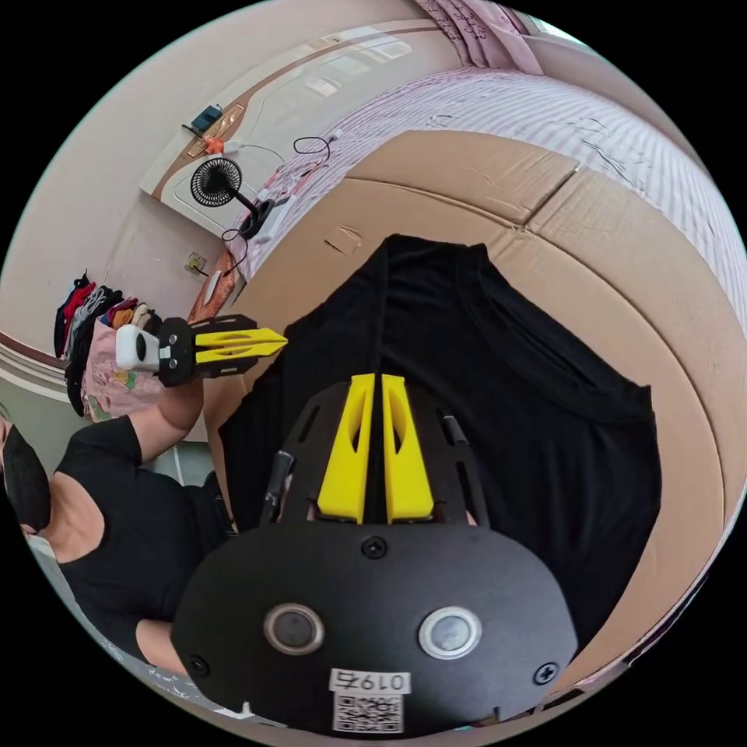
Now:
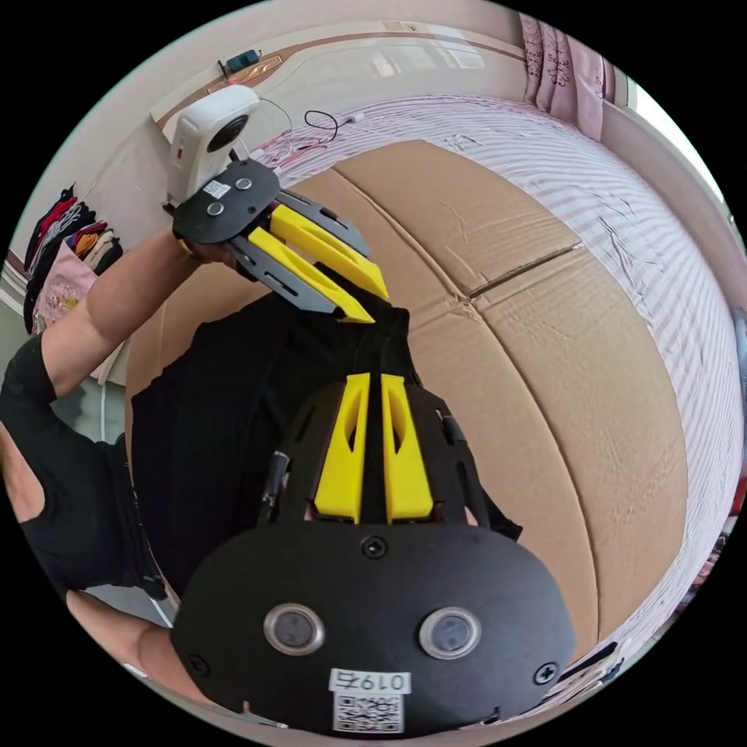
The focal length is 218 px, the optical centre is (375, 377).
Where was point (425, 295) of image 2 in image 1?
[490, 232]
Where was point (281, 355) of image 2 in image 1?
[386, 316]
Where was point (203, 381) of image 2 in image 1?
[307, 372]
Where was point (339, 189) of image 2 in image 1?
[366, 188]
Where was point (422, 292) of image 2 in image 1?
[487, 231]
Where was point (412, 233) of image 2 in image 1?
[452, 196]
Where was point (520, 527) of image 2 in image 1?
[647, 386]
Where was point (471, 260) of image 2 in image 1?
[509, 200]
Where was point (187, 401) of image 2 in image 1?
[292, 398]
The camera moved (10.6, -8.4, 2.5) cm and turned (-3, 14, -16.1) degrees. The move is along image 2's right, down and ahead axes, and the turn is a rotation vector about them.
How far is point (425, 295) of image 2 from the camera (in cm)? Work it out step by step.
Match in image 1: (490, 232)
Lens distortion: too large to triangulate
Estimated depth ~ 29.9 cm
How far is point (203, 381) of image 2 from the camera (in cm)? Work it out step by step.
Match in image 1: (307, 372)
Lens distortion: too large to triangulate
Estimated depth ~ 32.3 cm
